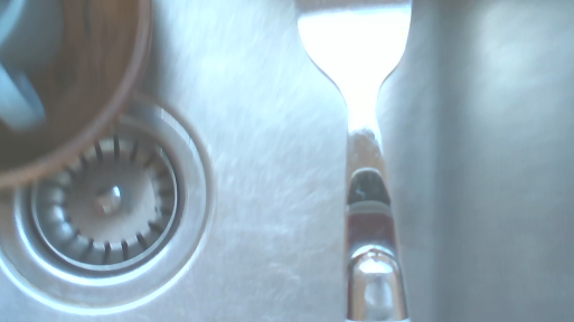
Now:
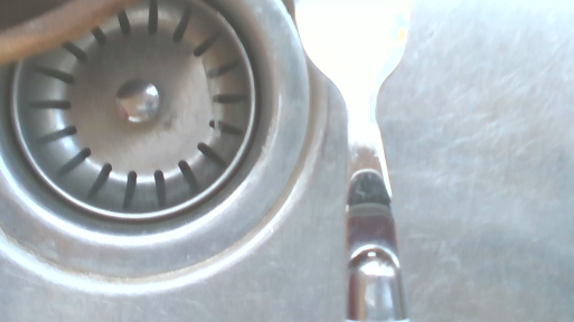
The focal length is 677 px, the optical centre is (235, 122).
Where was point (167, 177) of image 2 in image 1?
[128, 242]
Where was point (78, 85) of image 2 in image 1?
[71, 193]
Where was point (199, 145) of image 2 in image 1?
[148, 222]
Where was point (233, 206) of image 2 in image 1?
[164, 256]
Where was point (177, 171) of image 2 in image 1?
[134, 238]
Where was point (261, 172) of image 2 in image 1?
[180, 234]
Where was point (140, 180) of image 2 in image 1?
[112, 246]
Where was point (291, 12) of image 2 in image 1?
[192, 139]
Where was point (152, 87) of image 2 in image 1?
[117, 188]
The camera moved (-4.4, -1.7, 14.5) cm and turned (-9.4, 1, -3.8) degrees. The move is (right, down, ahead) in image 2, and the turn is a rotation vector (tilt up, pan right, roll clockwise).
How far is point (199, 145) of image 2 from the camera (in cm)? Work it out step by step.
Match in image 1: (148, 222)
Lens distortion: small
Corrected for the turn = (148, 222) rotated by (9.4, -1, 3.8) degrees = (134, 104)
Parallax in x = 134 - 199 = -65 px
Pixels from centre = 134 - 235 = -101 px
Depth = (focal length · move right - pixels from centre · move ahead) / parallax = (677 · (-4.4) - (-101) · 14.5) / (-65) = (-2978.8 - (-1464.5)) / (-65) = -1514.3 / (-65) = 23.3 cm
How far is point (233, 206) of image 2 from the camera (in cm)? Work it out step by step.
Match in image 1: (164, 256)
Lens distortion: small
Corrected for the turn = (164, 256) rotated by (9.4, -1, 3.8) degrees = (148, 138)
Parallax in x = 148 - 233 = -85 px
Pixels from centre = 148 - 235 = -87 px
Depth = (focal length · move right - pixels from centre · move ahead) / parallax = (677 · (-4.4) - (-87) · 14.5) / (-85) = (-2978.8 - (-1261.5)) / (-85) = -1717.3 / (-85) = 20.2 cm
